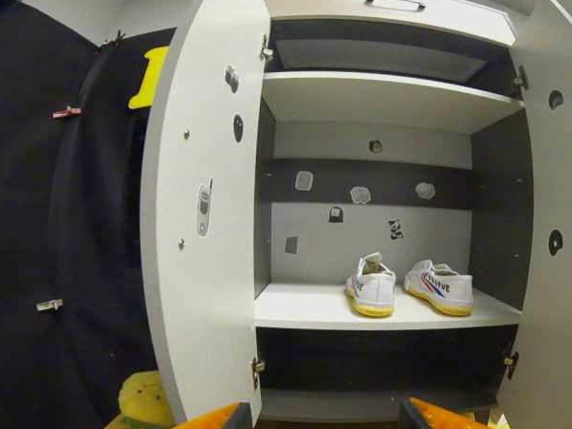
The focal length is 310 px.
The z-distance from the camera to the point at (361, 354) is 617 millimeters.
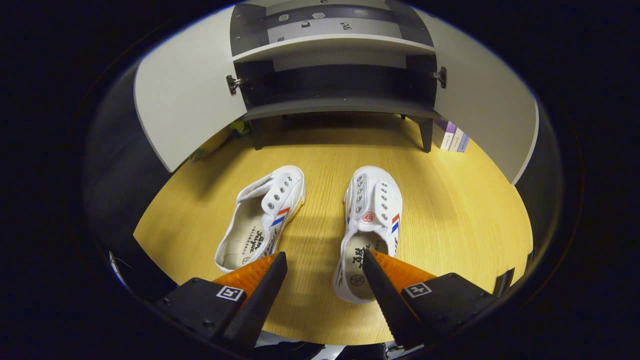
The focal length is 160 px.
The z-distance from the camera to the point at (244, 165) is 390 millimeters.
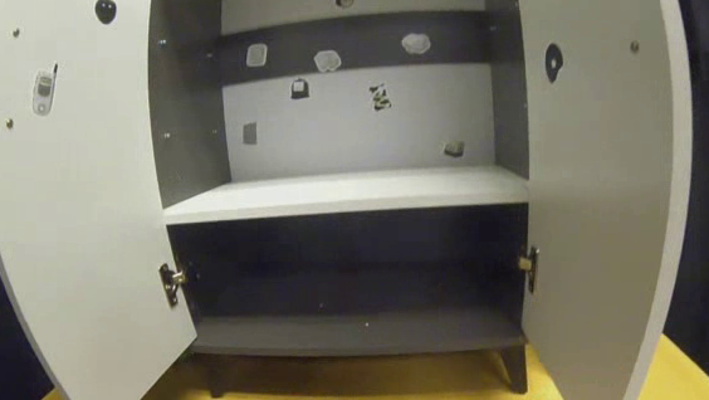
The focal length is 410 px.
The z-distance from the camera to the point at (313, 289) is 649 millimeters.
